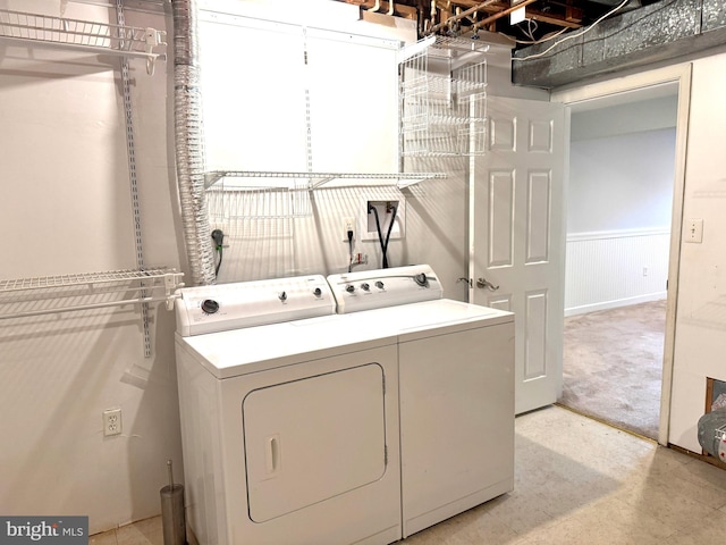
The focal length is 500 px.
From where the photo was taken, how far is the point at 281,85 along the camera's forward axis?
2371mm

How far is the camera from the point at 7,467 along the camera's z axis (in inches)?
76.9

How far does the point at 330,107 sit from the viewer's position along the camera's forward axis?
2.50 meters

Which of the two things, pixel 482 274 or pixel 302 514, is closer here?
pixel 302 514

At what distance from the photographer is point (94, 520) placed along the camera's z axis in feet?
6.95

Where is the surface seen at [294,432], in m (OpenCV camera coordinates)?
(-0.24, 0.55, 1.73)

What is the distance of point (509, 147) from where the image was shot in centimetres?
298

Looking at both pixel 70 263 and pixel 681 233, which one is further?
pixel 681 233

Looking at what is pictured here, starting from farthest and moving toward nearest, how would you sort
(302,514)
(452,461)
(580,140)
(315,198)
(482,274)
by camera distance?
1. (580,140)
2. (482,274)
3. (315,198)
4. (452,461)
5. (302,514)

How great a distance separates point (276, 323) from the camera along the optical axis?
218 cm

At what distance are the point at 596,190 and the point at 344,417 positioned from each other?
4.98 metres

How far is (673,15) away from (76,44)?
98.3 inches

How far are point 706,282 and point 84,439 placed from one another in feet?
9.77

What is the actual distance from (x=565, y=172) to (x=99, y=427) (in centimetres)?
297

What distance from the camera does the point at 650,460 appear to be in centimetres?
262

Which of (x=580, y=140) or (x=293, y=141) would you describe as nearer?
(x=293, y=141)

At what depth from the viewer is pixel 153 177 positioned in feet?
6.97

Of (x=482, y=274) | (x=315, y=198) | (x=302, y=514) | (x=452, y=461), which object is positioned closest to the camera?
(x=302, y=514)

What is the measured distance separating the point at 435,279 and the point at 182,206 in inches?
51.6

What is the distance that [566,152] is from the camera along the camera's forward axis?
10.6 ft

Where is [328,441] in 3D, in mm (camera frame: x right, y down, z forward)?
(-125, 607, 1803)

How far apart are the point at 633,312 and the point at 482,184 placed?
4.04 meters

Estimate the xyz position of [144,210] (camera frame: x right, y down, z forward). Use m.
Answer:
(-0.92, -0.26, 2.12)
